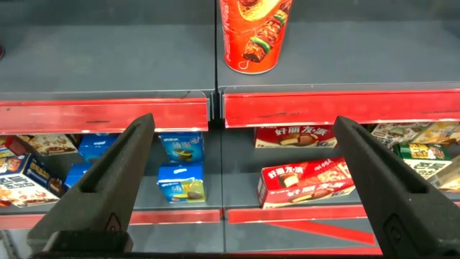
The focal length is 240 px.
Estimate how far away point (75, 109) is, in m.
0.26
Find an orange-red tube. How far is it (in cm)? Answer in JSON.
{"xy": [251, 36], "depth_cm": 24.9}
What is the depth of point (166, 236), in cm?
74.8
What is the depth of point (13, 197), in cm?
52.6
